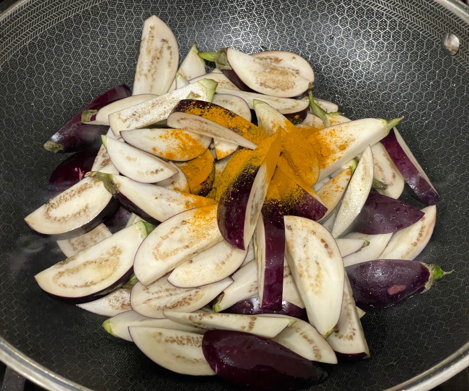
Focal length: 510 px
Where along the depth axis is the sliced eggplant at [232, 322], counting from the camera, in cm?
32.6 centimetres
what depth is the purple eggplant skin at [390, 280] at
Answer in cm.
34.5 centimetres
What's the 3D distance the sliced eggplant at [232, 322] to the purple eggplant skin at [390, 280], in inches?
4.4 inches
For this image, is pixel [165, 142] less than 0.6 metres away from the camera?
Yes
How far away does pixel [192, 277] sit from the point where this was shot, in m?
0.342 metres
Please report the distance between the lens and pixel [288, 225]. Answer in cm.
34.2 centimetres
